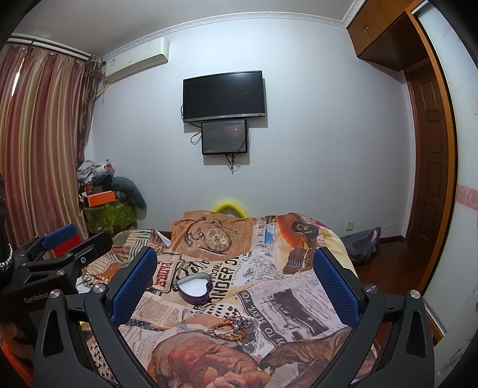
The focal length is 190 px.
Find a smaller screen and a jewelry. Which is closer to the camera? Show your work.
Smaller screen: at (225, 137), depth ≈ 151.3 cm
Jewelry: at (232, 327), depth ≈ 29.9 cm
Compare the depths: 29.9 < 151.3
Closer: jewelry
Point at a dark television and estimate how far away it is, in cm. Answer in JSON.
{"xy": [224, 95], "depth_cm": 143.5}
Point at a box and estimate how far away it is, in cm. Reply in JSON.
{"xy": [195, 289], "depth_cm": 45.2}
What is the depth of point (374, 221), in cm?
153.7
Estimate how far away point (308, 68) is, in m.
1.319
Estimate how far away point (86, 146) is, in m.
1.705
